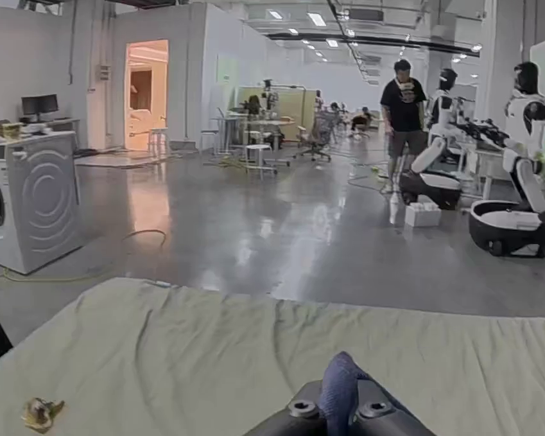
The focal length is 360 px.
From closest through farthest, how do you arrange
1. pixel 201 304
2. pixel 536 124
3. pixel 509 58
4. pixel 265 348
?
pixel 265 348
pixel 201 304
pixel 536 124
pixel 509 58

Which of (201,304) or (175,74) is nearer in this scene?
(201,304)

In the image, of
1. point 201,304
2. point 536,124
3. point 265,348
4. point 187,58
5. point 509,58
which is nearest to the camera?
point 265,348

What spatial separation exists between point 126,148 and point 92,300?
6.62m

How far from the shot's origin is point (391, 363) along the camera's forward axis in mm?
707

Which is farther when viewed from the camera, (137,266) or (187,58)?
(187,58)

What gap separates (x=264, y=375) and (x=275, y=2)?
809.8cm

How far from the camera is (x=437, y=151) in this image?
11.861ft

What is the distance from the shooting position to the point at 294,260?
252.9 centimetres

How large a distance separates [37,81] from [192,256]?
19.946ft

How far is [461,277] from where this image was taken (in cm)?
216.3

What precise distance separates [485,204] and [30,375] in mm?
3112

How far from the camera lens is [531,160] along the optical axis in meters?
2.26

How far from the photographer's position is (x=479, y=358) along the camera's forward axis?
69.0 centimetres

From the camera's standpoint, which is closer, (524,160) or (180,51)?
(524,160)

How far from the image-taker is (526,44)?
4333 mm

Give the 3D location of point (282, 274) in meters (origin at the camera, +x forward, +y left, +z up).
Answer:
(2.324, -0.057, -0.361)

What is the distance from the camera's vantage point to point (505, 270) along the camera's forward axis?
219.4 centimetres

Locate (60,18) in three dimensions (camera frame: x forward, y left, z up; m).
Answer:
(6.058, 4.503, 3.986)

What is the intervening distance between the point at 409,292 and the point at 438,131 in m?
2.30

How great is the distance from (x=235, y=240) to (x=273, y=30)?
235.12 inches

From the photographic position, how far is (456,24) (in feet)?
19.40

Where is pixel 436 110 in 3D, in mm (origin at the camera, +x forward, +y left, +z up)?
(3554, -1728, 1178)
